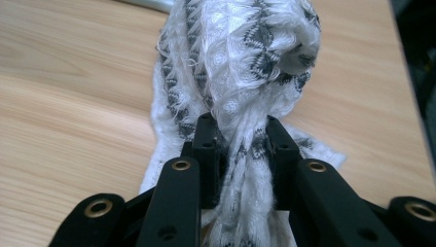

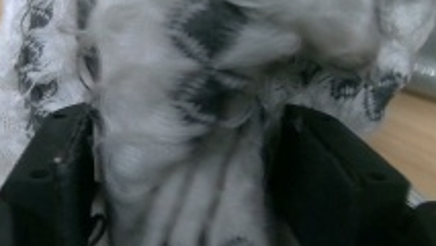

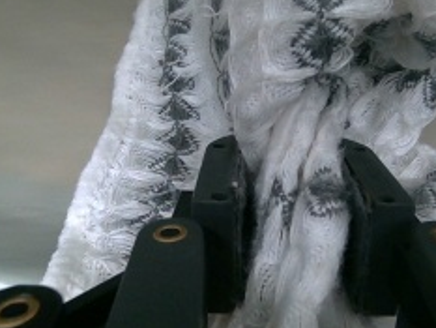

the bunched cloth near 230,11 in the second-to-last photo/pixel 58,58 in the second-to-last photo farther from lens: pixel 58,58 in the second-to-last photo
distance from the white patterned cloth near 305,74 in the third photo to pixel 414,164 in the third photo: 3.5 centimetres
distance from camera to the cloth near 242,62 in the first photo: 7.6 centimetres
